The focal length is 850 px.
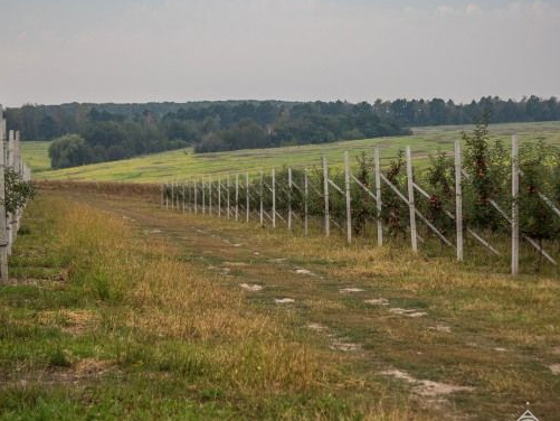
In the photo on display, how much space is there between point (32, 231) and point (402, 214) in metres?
12.5

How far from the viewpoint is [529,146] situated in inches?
716

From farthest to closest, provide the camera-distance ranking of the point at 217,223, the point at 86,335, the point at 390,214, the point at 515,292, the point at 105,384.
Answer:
the point at 217,223 > the point at 390,214 > the point at 515,292 > the point at 86,335 > the point at 105,384

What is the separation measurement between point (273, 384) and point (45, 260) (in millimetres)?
11570

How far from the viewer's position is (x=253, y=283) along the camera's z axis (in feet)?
47.9

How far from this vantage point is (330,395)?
663 cm

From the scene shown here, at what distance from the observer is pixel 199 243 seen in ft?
80.2

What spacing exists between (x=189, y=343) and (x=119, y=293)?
3.59m

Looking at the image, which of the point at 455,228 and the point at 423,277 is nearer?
the point at 423,277

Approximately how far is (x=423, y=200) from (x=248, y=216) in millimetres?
18788

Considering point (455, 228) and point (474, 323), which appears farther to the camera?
point (455, 228)

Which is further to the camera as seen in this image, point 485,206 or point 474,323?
point 485,206

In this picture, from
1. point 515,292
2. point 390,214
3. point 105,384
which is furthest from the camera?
point 390,214

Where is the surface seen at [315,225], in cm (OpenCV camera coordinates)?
(137, 58, 3247)

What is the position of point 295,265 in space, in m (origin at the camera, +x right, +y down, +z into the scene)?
(0.33, 1.16, 17.78)

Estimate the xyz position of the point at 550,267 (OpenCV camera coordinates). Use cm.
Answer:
(531, 111, 1646)

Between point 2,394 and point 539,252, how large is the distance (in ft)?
45.3

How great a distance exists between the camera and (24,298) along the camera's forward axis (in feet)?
40.5

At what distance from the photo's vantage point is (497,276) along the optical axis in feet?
50.0

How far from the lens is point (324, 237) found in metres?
25.4

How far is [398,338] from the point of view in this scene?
372 inches

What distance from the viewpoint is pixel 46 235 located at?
25.2 metres

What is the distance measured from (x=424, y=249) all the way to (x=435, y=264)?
12.5 ft
